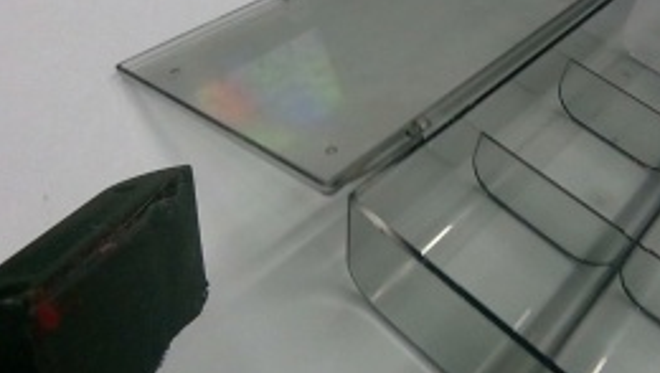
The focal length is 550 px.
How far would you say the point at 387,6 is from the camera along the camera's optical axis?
26.5cm

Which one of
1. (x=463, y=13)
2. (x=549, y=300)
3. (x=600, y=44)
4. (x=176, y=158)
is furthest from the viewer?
(x=463, y=13)

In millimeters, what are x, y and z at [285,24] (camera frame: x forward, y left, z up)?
(255, 19, 74)

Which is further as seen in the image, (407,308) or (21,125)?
(21,125)

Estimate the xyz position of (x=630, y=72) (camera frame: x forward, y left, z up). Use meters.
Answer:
(0.240, -0.141, 0.054)

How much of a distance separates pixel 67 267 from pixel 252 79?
17.4cm

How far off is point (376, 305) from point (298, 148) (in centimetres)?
7.1

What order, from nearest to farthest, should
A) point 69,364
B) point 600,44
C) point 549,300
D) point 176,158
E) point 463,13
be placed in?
point 69,364 → point 549,300 → point 176,158 → point 600,44 → point 463,13

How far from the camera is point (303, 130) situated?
0.215 meters

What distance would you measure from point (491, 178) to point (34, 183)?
0.157 meters

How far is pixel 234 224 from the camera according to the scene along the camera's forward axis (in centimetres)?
19.1

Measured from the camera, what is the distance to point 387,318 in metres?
0.170

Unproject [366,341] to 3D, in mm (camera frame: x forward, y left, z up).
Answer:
(166, -11, -46)

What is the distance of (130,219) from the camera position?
77mm

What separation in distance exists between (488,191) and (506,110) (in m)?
0.030

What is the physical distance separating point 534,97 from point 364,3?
0.099 m

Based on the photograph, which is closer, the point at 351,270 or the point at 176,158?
the point at 351,270

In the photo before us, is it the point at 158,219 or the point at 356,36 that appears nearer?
the point at 158,219

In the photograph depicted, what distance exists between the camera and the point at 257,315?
0.561 ft

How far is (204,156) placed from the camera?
208 millimetres

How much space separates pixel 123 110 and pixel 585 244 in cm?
17.7

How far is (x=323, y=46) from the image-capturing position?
0.807 ft

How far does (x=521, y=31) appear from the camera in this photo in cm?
25.5
